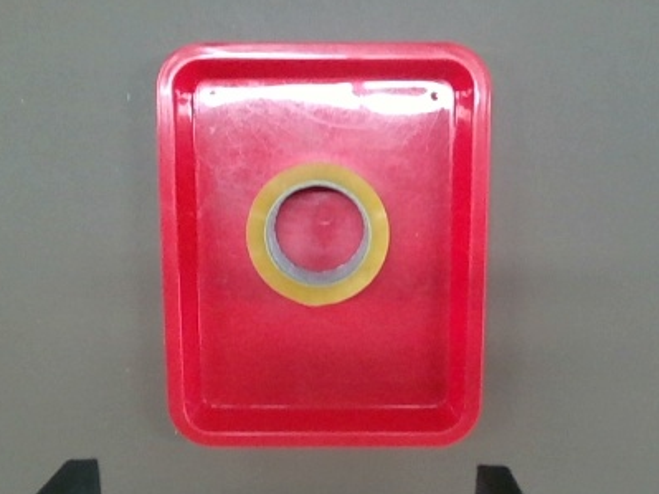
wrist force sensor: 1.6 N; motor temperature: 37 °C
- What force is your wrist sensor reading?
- 1.6 N
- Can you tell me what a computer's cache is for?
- A cache keeps frequently used data close at hand so it can be accessed faster.
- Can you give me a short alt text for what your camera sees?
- A roll of yellowish tape lies in a red rectangular tray on a grey surface.
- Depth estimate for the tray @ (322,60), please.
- It's 50.3 cm away.
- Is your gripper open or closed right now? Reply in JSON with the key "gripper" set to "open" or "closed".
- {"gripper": "open"}
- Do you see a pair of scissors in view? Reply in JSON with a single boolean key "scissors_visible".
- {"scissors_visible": false}
